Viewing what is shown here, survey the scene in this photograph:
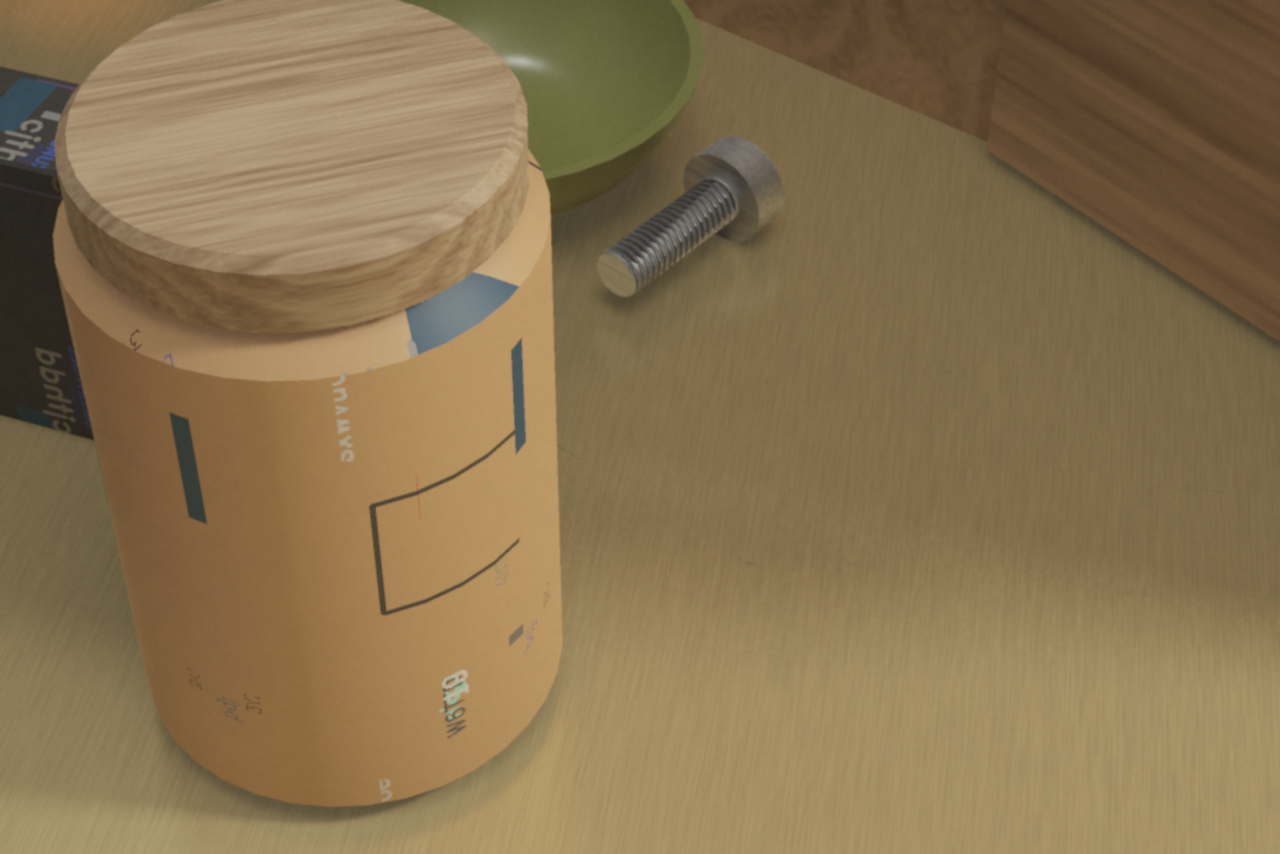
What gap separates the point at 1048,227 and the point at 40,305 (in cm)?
23.3

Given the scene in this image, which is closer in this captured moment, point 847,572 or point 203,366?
point 203,366

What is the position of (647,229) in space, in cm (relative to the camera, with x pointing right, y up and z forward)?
(0.2, 4.4, 52.2)

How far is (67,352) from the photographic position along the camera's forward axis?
47.8 centimetres

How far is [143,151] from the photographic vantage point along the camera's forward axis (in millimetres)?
355

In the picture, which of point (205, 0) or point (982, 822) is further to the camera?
point (205, 0)

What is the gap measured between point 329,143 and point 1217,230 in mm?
238

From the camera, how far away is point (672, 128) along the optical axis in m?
0.53

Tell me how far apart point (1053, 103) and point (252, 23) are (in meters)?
0.23

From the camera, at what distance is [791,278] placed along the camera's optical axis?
1.758 ft

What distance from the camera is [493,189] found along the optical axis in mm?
351

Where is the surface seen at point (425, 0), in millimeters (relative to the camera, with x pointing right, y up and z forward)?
(-54, 108, 586)

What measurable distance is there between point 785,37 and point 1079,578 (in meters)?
0.19

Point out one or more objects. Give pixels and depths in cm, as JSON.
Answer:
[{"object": "bolt", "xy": [708, 207], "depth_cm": 53.0}]

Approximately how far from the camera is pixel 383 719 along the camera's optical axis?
404 mm

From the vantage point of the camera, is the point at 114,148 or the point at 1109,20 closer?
the point at 114,148

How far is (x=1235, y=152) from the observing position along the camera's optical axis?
50.1 cm

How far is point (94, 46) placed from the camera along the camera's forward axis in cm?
60.2
